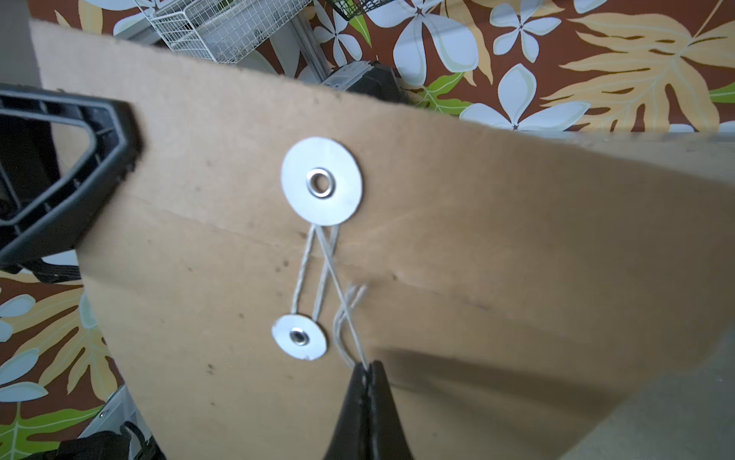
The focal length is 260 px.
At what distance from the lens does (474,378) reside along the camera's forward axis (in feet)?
0.308

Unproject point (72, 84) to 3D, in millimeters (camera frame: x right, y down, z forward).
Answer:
(-103, -47, 90)

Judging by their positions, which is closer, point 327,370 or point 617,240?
point 617,240

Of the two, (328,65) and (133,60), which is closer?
(133,60)

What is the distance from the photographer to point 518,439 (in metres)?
0.100

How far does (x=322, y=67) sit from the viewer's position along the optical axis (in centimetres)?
69.1

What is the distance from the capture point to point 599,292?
70mm

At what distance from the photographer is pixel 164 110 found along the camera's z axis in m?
0.082

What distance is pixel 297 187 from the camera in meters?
0.078

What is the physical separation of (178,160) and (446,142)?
0.086 metres

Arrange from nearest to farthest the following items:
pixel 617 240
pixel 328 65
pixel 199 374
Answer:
pixel 617 240 → pixel 199 374 → pixel 328 65

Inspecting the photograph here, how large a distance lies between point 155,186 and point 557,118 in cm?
58.4

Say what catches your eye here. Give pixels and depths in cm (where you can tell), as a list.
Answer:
- string (346, 314)
- discs (321, 181): 7.6 cm

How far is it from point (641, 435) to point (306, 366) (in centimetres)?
29.8

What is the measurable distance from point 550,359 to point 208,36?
0.569 meters

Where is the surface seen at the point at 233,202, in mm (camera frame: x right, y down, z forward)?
(-45, -8, 88)

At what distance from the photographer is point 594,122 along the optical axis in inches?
17.02

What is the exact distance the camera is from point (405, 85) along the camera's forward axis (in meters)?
0.602
